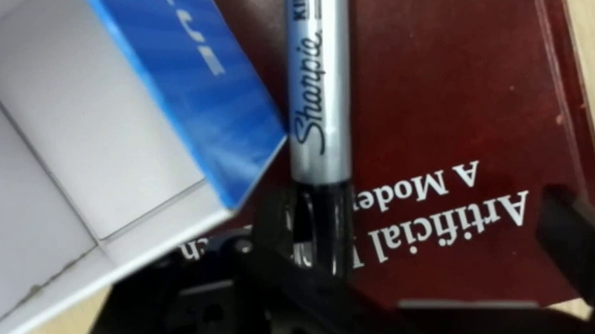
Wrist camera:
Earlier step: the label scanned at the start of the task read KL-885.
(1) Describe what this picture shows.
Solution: A silver and black Sharpie marker lies over a dark red book beside an open blue-and-white box, with dark gripper parts at the bottom and right edges.
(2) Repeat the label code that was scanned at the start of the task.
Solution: KL-885
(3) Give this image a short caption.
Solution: Marker on a red book beside a box
(4) More than 90 millimetres between the camera and the marker @ 319,54?
Solution: Yes.
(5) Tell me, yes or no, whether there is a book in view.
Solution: Yes, there is.
(6) Of the two, the box @ 175,41 and the book @ 452,61, which one is farther back? Reply in plain English.
Solution: The book, by depth.
